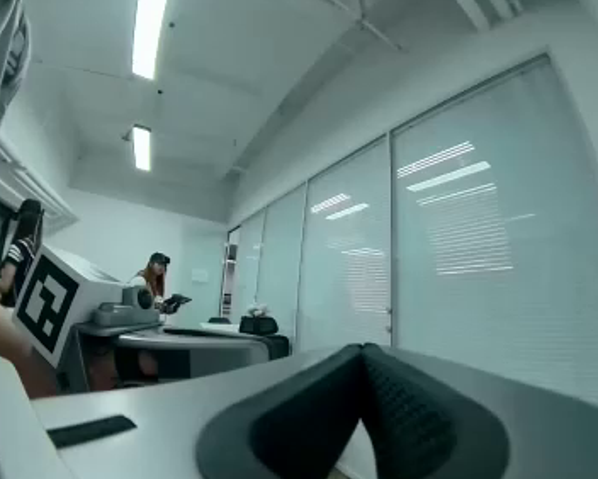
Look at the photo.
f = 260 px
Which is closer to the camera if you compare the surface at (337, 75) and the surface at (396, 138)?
surface at (396, 138)
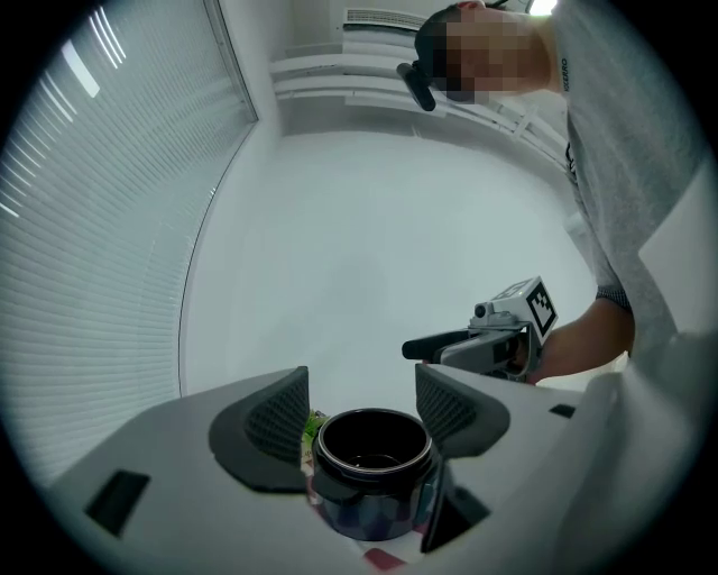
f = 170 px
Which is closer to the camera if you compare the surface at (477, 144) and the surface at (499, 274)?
surface at (499, 274)
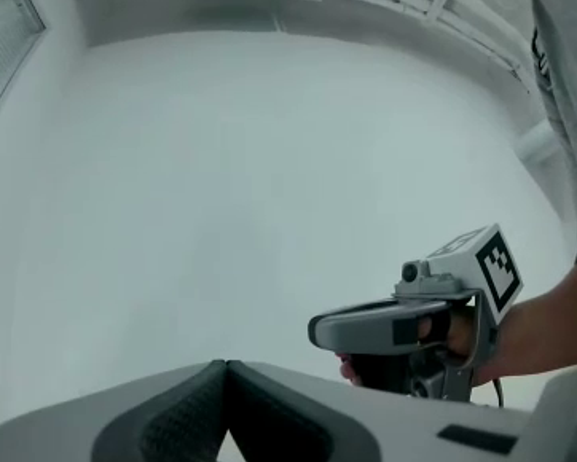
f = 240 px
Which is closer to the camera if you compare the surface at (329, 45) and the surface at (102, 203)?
surface at (102, 203)
